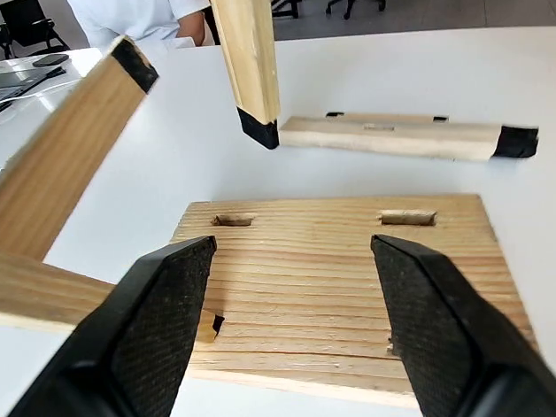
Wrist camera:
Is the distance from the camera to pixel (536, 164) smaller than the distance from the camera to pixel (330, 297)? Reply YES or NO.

NO

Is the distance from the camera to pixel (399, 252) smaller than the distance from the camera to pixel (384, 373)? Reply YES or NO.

YES

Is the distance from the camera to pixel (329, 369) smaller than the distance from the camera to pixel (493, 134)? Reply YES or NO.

YES

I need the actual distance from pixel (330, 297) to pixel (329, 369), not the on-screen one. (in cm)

3.7 cm

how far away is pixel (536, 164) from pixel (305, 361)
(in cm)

25.3 cm

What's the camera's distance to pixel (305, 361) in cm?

12.9 cm

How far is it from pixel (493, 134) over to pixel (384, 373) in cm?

22.7 cm

